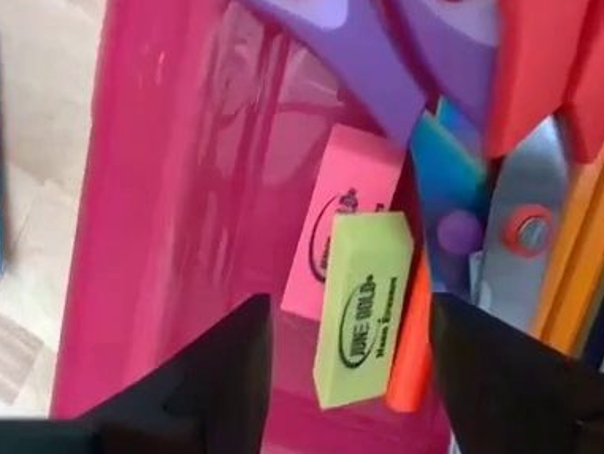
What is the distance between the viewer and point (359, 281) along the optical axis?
0.120 m

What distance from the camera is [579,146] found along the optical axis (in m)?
0.102

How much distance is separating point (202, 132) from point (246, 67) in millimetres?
21

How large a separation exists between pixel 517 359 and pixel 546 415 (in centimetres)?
1.1

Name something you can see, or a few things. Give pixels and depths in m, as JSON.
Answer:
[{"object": "yellow eraser", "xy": [362, 307], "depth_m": 0.122}, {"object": "pink eraser", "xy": [349, 197], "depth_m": 0.126}]

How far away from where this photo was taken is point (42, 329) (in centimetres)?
15.8

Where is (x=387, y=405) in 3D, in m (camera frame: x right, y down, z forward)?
(0.022, 0.046, 0.133)

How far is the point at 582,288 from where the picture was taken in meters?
0.122

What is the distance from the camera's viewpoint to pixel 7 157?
0.488 feet

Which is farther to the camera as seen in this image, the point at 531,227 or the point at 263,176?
the point at 263,176

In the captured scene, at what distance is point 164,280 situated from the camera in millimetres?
145

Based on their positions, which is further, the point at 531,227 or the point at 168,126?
the point at 168,126

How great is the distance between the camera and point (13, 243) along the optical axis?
0.154 m

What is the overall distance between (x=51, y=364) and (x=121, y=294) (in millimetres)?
40

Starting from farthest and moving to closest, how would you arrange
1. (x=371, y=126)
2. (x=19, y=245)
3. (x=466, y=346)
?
1. (x=19, y=245)
2. (x=371, y=126)
3. (x=466, y=346)

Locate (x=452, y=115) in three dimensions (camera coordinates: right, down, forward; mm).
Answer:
(32, -24, 109)

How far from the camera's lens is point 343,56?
11.0 cm

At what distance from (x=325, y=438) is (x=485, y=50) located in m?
0.109
